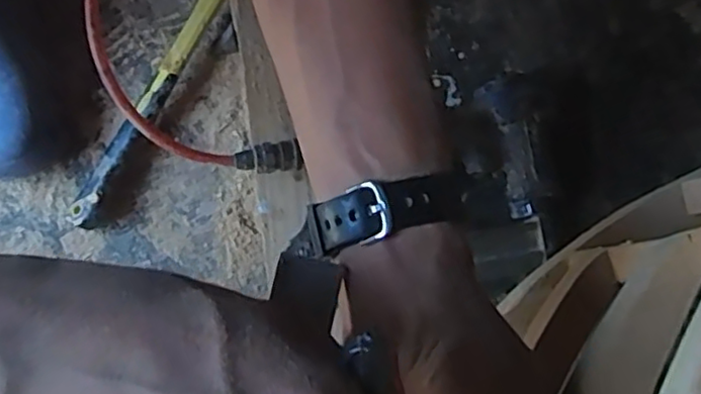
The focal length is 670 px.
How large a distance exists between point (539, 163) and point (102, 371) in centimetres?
40.2

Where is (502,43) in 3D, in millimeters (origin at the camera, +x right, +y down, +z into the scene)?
(135, -136, 587)

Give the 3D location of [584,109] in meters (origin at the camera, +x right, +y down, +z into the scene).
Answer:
(0.203, -0.076, 0.576)

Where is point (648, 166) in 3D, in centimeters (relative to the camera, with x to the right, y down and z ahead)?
(25.6, -2.7, 56.8)

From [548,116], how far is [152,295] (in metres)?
0.401

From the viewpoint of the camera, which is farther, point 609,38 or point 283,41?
point 609,38

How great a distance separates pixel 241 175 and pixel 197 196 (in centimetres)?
3.9

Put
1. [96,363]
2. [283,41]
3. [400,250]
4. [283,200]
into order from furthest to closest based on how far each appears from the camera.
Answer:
[283,200] > [283,41] > [400,250] > [96,363]

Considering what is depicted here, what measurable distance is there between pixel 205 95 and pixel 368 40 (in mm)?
315

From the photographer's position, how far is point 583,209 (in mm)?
545

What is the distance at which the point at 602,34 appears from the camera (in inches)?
22.88

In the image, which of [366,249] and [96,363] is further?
[366,249]

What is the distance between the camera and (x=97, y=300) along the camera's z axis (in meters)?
0.188

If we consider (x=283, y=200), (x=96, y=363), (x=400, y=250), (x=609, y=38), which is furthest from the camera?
(x=609, y=38)

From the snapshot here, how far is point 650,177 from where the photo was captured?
0.567 meters

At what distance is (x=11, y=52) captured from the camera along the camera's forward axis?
1.652ft

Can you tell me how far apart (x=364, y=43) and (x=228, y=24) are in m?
0.318

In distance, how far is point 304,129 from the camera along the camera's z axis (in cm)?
28.6

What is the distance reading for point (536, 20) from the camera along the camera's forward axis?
58.4 cm

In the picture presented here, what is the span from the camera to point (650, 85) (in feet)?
1.904

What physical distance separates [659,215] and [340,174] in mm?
219

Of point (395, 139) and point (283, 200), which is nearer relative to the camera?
point (395, 139)

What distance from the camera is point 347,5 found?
0.909 feet
